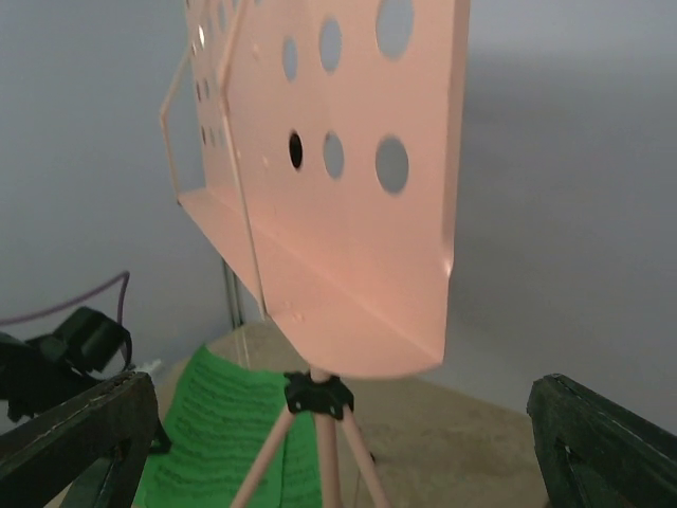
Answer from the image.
- How far back from the lens is the surface at [191, 153], in millimetres?
- It's about 912 mm away.
- Please compare the surface at [634, 179] and the surface at [275, 150] and say which is nearer to the camera.
- The surface at [275, 150] is closer to the camera.
- Guess how far the surface at [455, 38] is from the lens. Give it in millimetres.
- The camera is 105 mm from the surface at [455, 38].
- Depth to the surface at [151, 139], please. Give it in millimetres.
- That's 833 mm.
- How much more remote from the camera is the surface at [532, 57] than the surface at [605, 452], in millimetres?
- That's about 470 mm.
- Work out how far the surface at [532, 57] is from the surface at [455, 38]. Give it in millimetres.
- They're about 527 mm apart.
- how far is the surface at [151, 139] from the surface at [605, 452] in real life
Give it in millimetres.
- About 912 mm apart.
